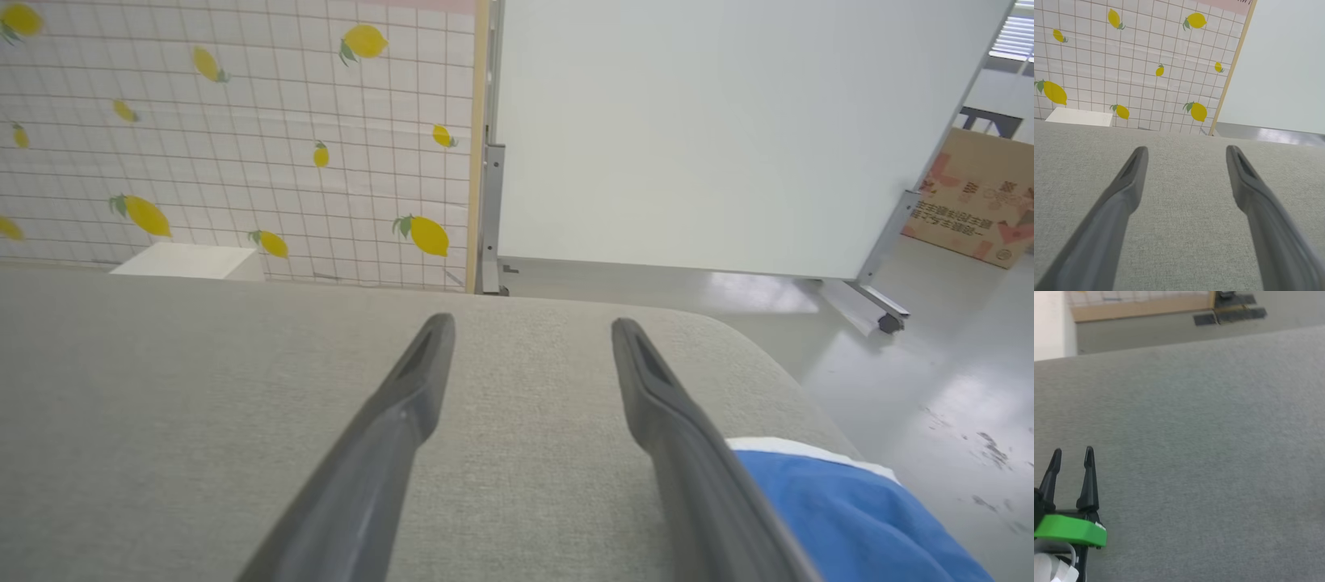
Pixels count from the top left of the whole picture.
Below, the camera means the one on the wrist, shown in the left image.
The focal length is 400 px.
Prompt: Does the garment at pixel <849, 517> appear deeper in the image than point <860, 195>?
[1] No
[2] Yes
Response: 1

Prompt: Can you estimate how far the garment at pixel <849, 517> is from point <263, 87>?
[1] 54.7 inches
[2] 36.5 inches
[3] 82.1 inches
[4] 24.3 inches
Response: 2

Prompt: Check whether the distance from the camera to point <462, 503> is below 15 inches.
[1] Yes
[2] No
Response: 1

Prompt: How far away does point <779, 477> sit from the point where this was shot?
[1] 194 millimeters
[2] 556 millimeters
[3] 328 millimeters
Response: 1

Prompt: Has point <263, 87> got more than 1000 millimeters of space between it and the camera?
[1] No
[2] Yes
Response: 1

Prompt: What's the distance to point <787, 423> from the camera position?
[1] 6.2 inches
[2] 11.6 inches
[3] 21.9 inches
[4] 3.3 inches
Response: 2

